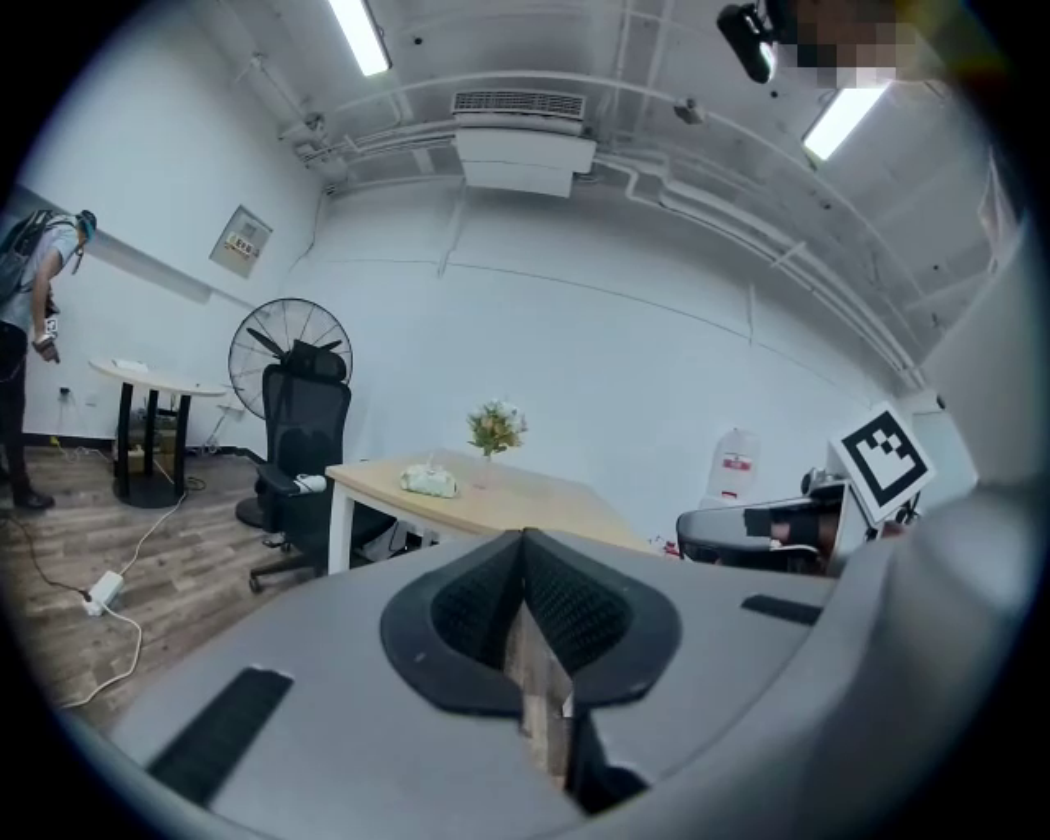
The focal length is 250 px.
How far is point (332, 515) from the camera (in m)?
0.63
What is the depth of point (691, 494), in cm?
153.2
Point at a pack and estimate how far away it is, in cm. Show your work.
Position in the image: (430, 479)
Endpoints: (400, 474), (457, 484)
Span in pixels = √((457 - 400)² + (484 - 474)²) = 58 px
Actual span ≈ 16.7 cm
Distance from the camera = focal length × actual span / span in pixels = 250 × 16.7 / 58 = 72.0 cm
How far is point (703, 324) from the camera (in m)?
1.62
